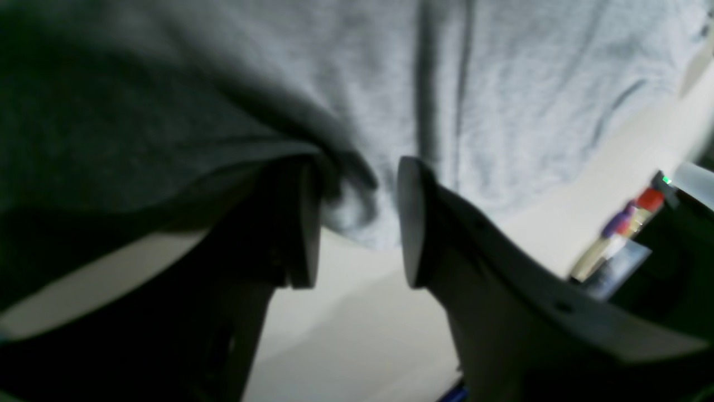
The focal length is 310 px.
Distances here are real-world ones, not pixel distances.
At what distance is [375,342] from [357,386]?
0.063 m

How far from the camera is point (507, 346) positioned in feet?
0.203

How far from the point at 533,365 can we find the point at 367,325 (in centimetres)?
13.9

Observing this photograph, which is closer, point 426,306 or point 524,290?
point 524,290

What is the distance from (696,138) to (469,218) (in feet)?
1.757

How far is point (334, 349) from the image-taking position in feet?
0.588

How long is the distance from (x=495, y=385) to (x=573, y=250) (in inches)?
16.64

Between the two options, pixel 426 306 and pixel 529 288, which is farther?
pixel 426 306

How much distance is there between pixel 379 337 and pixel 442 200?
14.9cm

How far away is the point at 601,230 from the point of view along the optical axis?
1.372 feet

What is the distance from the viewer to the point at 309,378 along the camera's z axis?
18.3 centimetres

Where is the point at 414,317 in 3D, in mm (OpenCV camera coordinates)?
(41, 83, 219)

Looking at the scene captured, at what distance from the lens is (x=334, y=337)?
0.170 metres

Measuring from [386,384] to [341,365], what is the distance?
0.360 feet

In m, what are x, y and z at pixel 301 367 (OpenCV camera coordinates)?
(-0.031, 0.092, 0.169)

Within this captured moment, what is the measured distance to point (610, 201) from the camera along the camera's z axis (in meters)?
0.344

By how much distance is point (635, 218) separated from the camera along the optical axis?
0.454m

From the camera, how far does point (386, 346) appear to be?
0.224 m

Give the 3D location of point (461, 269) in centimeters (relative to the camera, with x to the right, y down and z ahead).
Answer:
(2.6, 1.7, 7.6)

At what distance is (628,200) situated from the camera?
396 mm
